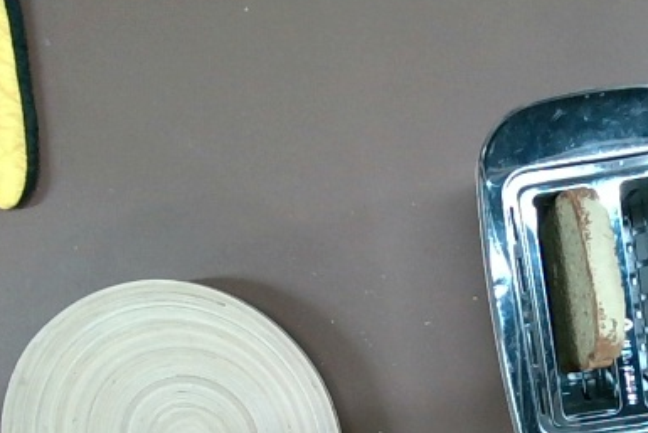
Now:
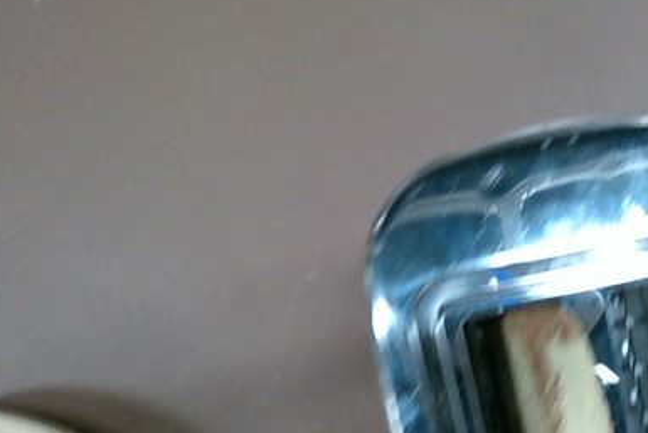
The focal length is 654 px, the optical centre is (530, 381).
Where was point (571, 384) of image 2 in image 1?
[594, 220]
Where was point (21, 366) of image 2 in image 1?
[206, 260]
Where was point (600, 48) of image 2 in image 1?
[623, 55]
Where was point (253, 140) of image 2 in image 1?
[381, 109]
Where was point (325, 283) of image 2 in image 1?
[423, 211]
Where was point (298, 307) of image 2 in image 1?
[403, 227]
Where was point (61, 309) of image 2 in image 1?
[238, 221]
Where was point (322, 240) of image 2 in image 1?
[423, 180]
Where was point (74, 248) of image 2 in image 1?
[252, 179]
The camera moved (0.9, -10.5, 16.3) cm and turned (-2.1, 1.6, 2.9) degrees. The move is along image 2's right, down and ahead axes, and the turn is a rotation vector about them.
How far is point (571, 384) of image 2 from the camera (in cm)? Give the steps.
Same point in image 1: (594, 220)
Lens distortion: small
Without the rotation = (594, 220) rotated by (2.1, -1.6, -2.9) degrees = (567, 192)
Shift in y = 192 − 384 = -192 px
Pixels from centre = 192 − 381 = -189 px
Depth = (focal length × move down − pixels from centre × move ahead) / shift = (654 × (-10.5) − (-189) × 16.3) / (-192) = (-6867 − (-3080.7)) / (-192) = -3786.3 / (-192) = 19.7 cm
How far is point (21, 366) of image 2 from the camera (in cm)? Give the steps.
Same point in image 1: (206, 260)
Lens distortion: too large to triangulate
Depth ≈ 40.7 cm
